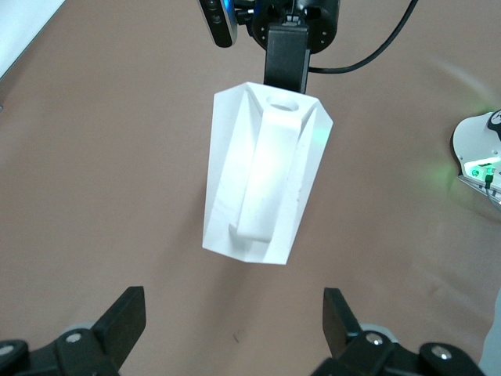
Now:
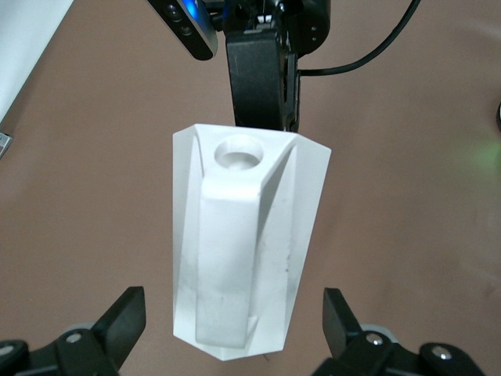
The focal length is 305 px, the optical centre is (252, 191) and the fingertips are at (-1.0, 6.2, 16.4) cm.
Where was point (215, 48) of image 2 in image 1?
[234, 39]
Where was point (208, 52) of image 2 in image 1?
[229, 41]
